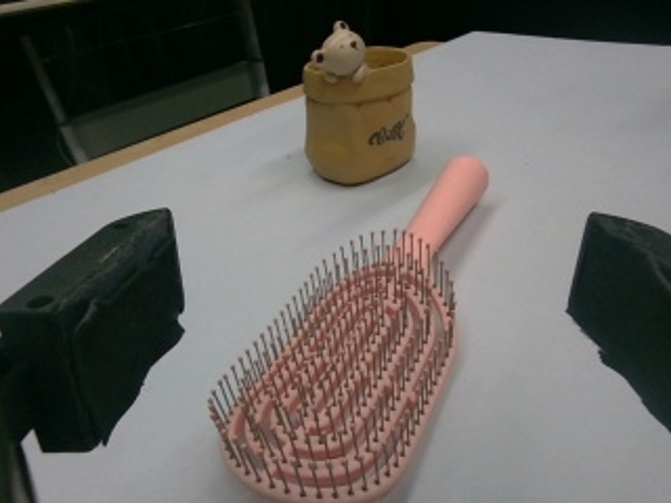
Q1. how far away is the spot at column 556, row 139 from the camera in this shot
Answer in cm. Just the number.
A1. 35.9

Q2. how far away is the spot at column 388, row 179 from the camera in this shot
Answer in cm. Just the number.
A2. 33.7

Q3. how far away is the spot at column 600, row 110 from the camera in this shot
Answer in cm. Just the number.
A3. 39.8

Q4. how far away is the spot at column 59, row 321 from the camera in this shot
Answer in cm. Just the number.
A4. 6.4

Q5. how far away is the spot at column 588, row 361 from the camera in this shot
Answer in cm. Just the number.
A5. 18.7

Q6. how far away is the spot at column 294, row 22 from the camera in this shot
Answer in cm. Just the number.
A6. 187.6

